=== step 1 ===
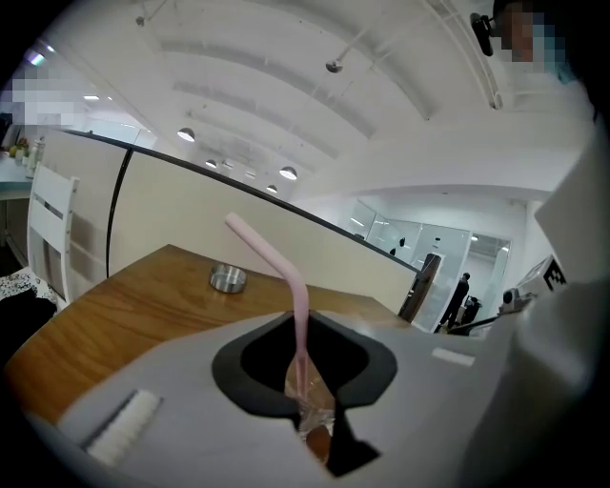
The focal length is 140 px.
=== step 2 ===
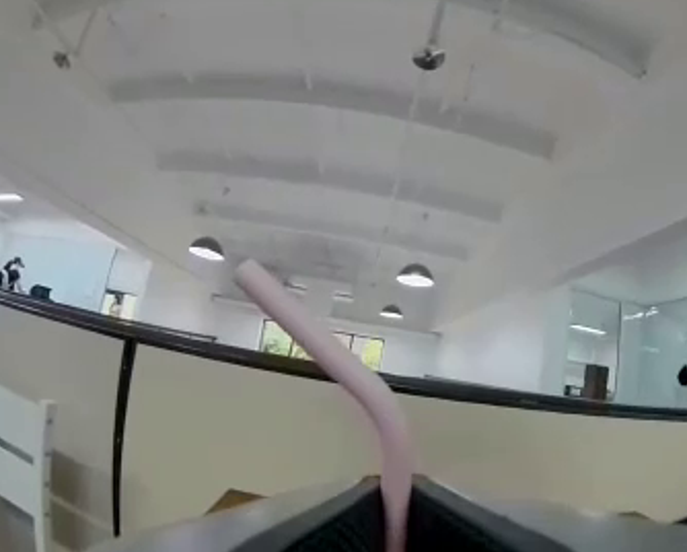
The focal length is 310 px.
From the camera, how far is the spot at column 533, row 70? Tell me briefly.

Around 241 centimetres.

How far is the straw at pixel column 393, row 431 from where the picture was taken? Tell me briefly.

Close to 9 centimetres.

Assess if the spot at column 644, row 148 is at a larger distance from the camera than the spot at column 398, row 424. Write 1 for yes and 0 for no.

1

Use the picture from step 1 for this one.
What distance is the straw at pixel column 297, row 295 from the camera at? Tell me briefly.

Maybe 9 centimetres.

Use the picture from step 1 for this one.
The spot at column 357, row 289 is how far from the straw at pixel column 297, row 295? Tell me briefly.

77 centimetres

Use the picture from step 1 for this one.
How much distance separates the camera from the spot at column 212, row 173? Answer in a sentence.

It's roughly 41 centimetres from the lens.

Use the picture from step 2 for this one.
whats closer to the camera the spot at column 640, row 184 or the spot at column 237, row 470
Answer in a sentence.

It's the spot at column 237, row 470.

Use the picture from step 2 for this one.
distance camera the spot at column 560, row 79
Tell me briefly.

Around 235 centimetres.

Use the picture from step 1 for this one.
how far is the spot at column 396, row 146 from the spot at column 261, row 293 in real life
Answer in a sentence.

That's roughly 370 centimetres.

